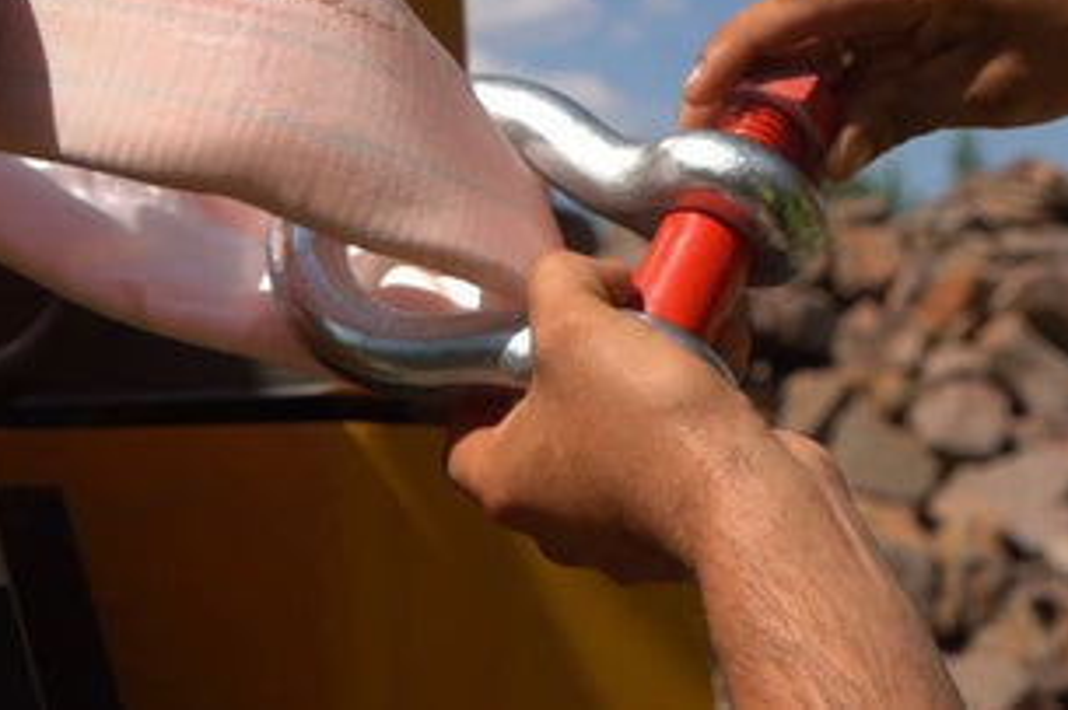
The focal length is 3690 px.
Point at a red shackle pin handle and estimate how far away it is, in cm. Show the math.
Pixel: (712, 243)
Endpoints: (663, 323), (810, 71)
Size in the image = √((810 - 663)² + (323 - 71)²) = 292 px
True size ≈ 10.5 cm
Distance from the camera = focal length · true size / size in the image = 3690 · 10.5 / 292 = 132.7 cm
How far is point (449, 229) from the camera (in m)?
1.334
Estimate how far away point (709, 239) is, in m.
1.325
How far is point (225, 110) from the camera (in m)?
1.270
